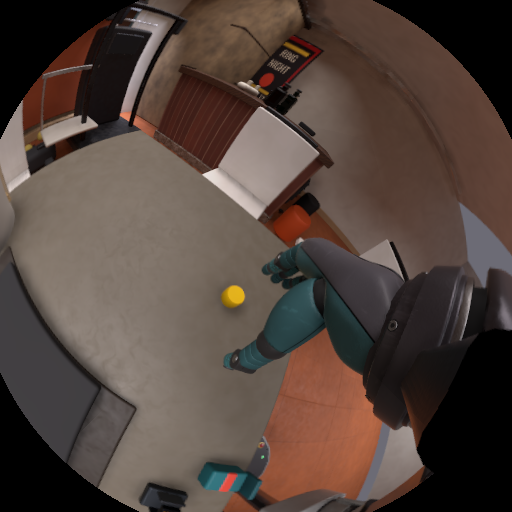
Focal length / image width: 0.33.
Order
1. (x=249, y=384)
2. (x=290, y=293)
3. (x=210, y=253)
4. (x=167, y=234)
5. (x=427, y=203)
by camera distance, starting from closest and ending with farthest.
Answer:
(x=290, y=293) < (x=249, y=384) < (x=167, y=234) < (x=210, y=253) < (x=427, y=203)

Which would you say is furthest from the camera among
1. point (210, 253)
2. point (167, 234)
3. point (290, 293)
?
point (210, 253)

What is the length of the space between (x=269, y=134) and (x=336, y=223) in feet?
9.883

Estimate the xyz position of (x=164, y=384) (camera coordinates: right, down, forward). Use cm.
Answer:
(-19.0, 26.7, 24.4)

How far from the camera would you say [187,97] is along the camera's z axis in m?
1.218

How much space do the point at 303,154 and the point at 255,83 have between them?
92.98 inches

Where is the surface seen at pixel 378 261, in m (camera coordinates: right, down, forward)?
(0.928, 0.042, 1.051)

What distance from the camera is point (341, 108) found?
1900 millimetres

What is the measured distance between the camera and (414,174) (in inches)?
79.02

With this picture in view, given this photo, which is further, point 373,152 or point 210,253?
point 373,152

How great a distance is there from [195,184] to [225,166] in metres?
0.723

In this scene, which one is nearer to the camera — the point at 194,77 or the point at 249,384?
the point at 249,384

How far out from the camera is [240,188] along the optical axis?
48.61 inches

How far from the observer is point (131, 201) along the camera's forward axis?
0.392 metres

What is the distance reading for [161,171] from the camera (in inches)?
20.21

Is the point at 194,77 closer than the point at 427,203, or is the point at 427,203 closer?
the point at 194,77

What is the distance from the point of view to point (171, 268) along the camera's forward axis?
389mm

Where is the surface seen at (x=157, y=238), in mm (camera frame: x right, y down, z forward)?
(-264, -47, 401)

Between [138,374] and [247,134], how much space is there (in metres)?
1.321

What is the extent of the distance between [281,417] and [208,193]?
5.407ft

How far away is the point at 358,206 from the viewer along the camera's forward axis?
9.770ft

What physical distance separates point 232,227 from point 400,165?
359.9 cm

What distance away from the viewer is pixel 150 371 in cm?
24.3
